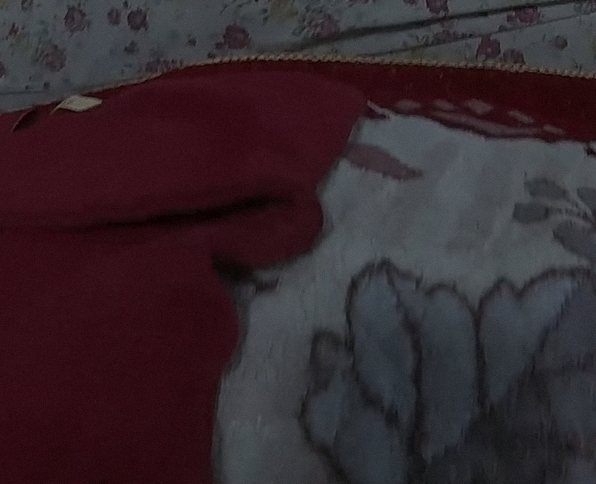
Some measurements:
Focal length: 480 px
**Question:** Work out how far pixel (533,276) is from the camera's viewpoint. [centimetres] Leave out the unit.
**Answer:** 18.5

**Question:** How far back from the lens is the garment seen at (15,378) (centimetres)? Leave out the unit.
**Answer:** 13.7

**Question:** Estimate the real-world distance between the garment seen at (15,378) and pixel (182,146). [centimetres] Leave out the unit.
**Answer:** 13.3

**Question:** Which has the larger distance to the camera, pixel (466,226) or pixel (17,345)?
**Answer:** pixel (466,226)

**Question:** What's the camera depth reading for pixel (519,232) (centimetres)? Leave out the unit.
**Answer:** 21.0

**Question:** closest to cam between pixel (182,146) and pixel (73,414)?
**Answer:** pixel (73,414)

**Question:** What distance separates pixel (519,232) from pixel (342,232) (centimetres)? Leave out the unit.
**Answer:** 8.6

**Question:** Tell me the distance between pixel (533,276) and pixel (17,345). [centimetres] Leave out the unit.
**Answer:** 20.5

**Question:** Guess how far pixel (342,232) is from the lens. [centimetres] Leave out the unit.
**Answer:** 20.4

